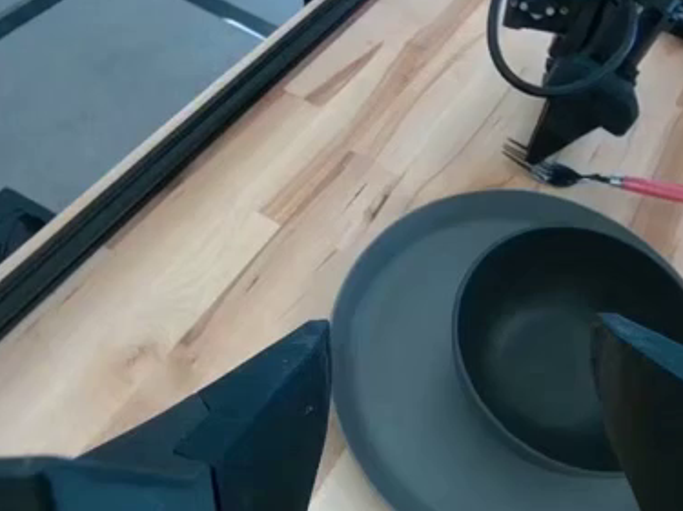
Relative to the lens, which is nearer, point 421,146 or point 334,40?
point 421,146

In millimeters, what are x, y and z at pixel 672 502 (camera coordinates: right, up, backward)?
(45, -34, -76)

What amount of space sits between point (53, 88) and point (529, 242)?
1.759 metres

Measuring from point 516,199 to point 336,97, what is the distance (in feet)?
0.617

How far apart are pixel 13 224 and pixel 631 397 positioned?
0.822m

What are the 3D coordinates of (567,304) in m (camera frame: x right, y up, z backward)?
(0.151, -0.033, -0.381)

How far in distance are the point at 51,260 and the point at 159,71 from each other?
1.524 metres

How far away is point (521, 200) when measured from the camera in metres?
0.443

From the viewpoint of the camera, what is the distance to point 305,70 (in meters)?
0.542

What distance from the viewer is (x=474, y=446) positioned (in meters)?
0.362

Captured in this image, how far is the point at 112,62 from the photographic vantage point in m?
1.822

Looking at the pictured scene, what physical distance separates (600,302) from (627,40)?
0.595 feet

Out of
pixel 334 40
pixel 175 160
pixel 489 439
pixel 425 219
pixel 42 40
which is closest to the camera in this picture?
pixel 489 439

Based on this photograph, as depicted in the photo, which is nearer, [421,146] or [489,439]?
[489,439]

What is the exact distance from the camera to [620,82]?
1.263ft

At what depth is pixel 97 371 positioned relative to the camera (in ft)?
1.299

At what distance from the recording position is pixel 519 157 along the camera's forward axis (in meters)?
0.488

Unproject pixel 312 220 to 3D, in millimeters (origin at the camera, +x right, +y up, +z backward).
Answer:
(-21, 27, -455)

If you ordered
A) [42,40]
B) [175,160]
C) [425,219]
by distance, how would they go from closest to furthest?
[425,219]
[175,160]
[42,40]

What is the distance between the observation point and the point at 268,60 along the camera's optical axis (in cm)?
52.8

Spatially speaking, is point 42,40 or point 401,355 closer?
point 401,355

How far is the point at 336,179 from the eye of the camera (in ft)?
1.564

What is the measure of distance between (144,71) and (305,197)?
5.025 feet
